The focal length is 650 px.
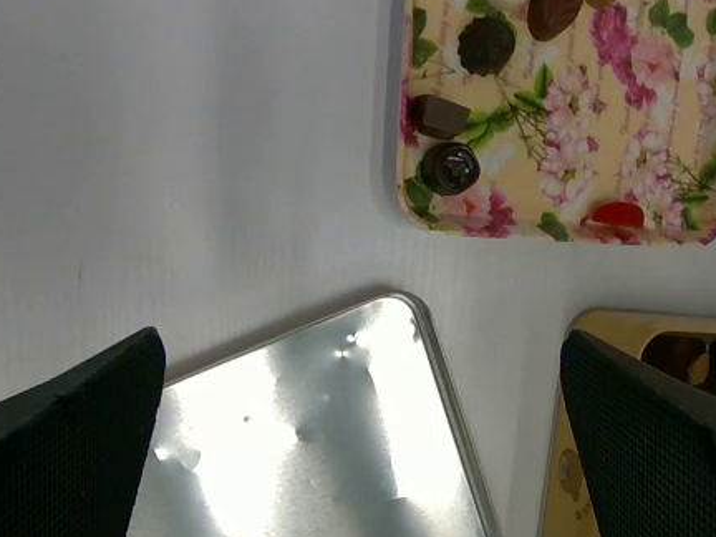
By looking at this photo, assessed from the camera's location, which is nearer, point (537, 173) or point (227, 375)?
point (227, 375)

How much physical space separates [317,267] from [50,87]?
14.1 cm

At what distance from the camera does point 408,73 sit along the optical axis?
1.039ft

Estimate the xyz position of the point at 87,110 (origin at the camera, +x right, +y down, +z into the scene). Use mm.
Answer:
(-116, -68, 281)

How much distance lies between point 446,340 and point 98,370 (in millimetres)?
249

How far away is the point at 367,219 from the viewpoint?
1.069 feet

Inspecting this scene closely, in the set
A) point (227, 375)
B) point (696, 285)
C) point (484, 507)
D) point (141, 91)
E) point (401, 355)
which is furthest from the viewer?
point (696, 285)

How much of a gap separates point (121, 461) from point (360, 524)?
9.51 inches

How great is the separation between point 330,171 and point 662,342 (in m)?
0.195

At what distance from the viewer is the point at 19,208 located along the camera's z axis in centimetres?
27.7

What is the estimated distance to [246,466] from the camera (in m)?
0.318

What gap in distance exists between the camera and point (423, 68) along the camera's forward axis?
32.4cm

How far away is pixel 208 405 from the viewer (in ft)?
1.013

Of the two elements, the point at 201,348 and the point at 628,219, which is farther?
the point at 628,219

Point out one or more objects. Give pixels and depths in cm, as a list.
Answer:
- tray (673, 52): 37.1 cm

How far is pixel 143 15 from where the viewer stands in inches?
11.17

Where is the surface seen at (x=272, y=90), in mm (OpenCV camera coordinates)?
(-40, -83, 304)

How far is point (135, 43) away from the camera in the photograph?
0.284 meters
